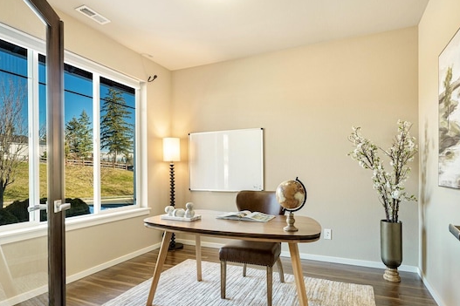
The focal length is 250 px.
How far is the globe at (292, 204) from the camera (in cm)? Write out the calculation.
Opposite edges: (284, 181), (297, 231)
Physical size ≈ 34.7 cm
Size in pixels = √((297 - 284)² + (231 - 181)²) = 52 px
Distance = focal length · physical size / size in pixels = 250 · 34.7 / 52 = 166.8 cm
